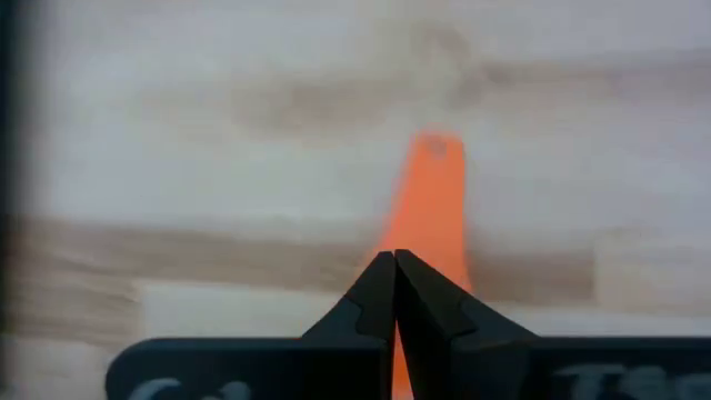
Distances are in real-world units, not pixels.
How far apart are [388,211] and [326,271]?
50 mm

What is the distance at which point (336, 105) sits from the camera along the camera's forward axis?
0.691 feet

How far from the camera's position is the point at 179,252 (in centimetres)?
22.5

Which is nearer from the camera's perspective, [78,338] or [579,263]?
[579,263]

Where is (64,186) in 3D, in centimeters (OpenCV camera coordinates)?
(-20.1, -1.2, 24.3)

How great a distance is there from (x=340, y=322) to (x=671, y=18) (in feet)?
0.760

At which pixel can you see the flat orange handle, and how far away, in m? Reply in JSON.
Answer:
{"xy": [431, 211], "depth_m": 0.196}

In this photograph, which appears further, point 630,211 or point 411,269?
point 630,211

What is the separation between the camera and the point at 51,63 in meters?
0.249

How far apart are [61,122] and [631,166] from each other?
35.2 centimetres

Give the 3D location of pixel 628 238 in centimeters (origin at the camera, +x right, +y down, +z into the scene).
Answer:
(13.6, 1.7, 18.0)

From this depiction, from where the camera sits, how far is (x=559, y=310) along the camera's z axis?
7.24 inches

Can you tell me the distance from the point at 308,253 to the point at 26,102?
232 mm

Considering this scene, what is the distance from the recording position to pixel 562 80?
0.189m

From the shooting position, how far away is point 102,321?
233 mm

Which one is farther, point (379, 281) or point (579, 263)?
point (579, 263)

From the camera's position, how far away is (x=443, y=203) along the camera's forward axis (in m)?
0.196

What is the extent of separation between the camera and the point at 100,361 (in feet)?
0.759
